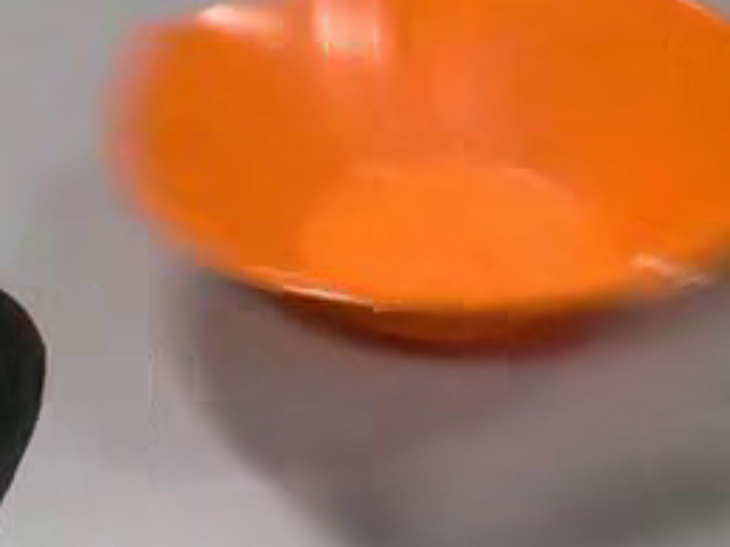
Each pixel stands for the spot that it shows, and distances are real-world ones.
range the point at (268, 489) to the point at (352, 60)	6.4 in
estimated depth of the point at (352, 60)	15.0 in
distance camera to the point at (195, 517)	10.7 in
